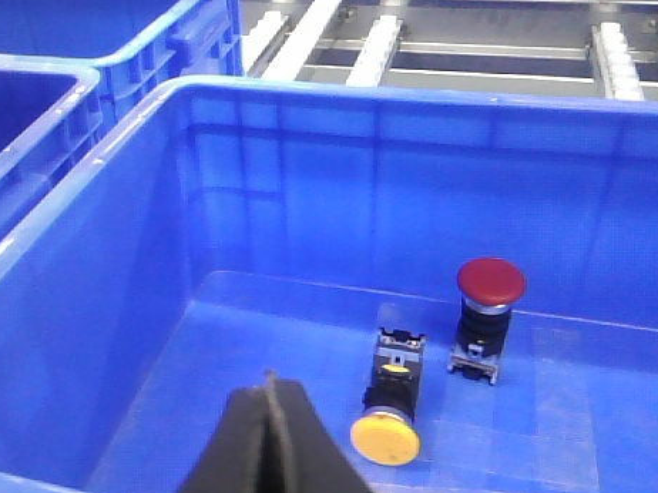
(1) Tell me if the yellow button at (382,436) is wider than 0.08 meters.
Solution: No.
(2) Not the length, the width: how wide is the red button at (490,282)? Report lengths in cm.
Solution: Around 3.8 centimeters.
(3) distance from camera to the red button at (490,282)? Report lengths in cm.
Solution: Around 41.1 centimeters.
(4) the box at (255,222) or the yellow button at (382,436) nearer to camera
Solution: The yellow button.
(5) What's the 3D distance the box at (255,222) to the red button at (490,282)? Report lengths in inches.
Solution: Around 6.9 inches.
